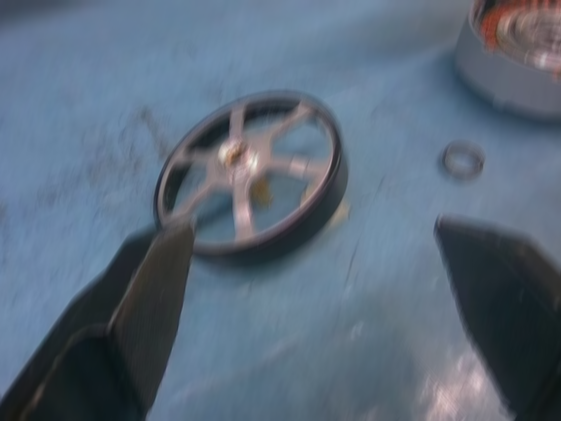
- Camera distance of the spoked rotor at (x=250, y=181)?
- about 14 centimetres
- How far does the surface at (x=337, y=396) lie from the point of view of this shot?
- about 12 centimetres
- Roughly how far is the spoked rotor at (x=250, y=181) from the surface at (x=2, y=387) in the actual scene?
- about 12 centimetres
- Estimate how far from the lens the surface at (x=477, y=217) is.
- about 16 centimetres
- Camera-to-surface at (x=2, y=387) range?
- about 13 centimetres
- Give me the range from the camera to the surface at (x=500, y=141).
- about 18 centimetres
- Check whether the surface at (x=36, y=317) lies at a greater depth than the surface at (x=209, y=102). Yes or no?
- no
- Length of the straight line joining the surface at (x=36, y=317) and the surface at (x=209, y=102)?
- about 14 centimetres
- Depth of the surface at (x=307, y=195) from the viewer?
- about 15 centimetres
